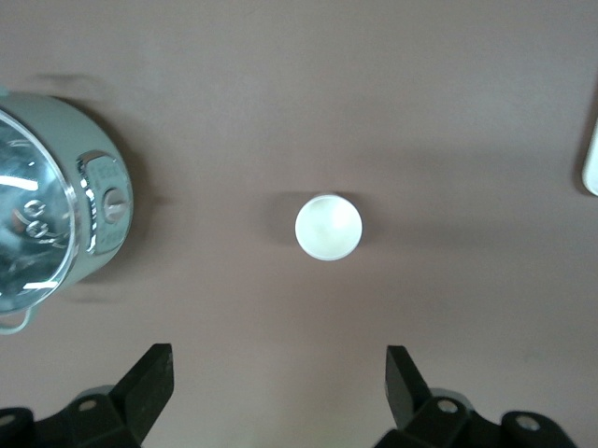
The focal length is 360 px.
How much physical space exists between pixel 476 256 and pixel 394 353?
425 millimetres

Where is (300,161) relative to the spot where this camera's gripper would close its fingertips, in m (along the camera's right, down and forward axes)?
(0.008, -0.152, 0.320)

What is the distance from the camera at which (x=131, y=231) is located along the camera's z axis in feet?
1.70

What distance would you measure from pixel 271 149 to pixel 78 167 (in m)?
0.22

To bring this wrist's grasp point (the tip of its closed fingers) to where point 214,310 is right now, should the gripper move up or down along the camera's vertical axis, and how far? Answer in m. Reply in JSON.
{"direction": "down", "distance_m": 0.063}

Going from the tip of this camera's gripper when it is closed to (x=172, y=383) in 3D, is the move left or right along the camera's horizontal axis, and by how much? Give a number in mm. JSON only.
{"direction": "left", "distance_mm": 46}

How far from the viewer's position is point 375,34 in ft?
1.44

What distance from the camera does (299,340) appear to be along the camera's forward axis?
557 millimetres

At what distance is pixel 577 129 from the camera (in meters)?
0.46

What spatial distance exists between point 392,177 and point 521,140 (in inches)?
6.72

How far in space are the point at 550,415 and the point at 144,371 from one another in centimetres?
68.8

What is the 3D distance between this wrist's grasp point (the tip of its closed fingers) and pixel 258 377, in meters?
0.46

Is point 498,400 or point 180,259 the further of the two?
point 498,400

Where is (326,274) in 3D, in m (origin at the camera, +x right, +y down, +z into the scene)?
(0.036, 0.068, 0.527)

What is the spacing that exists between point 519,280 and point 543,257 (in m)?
0.04

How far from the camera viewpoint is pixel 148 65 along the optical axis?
0.46 meters

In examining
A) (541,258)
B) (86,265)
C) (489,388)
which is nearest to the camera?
(86,265)

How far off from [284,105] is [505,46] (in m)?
0.28

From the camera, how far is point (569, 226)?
49.4 centimetres

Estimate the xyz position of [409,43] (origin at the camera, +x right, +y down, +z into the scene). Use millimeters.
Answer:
(132, -226, 440)

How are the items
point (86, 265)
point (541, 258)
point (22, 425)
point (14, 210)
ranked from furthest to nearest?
point (541, 258)
point (14, 210)
point (86, 265)
point (22, 425)

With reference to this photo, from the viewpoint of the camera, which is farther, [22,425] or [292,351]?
[292,351]

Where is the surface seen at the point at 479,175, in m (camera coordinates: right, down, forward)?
(0.237, -0.070, 0.480)

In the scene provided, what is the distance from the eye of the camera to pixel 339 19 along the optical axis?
1.430 feet

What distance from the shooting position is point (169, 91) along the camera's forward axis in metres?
0.47

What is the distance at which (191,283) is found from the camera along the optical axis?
1.765ft
